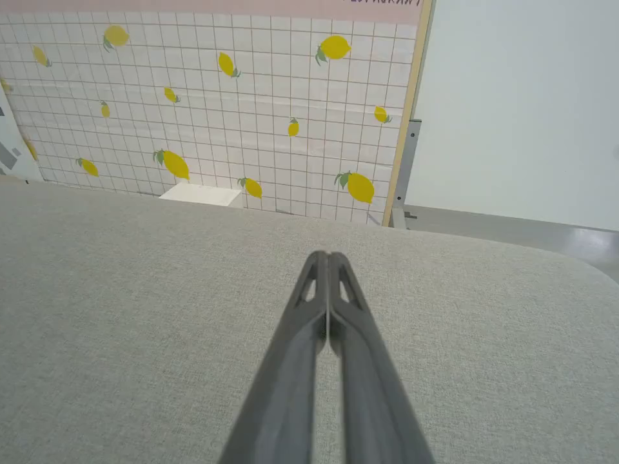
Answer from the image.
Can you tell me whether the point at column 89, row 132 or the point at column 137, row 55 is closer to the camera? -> Pretty sure it's the point at column 137, row 55.
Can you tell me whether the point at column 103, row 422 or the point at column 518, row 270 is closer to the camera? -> Pretty sure it's the point at column 103, row 422.
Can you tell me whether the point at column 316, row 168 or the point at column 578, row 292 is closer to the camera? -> Pretty sure it's the point at column 578, row 292.
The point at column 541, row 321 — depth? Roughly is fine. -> That's 314 millimetres.
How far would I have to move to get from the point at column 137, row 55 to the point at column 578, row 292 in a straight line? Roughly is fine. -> 1085 millimetres or so.
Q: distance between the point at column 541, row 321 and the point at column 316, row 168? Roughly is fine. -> About 713 millimetres.
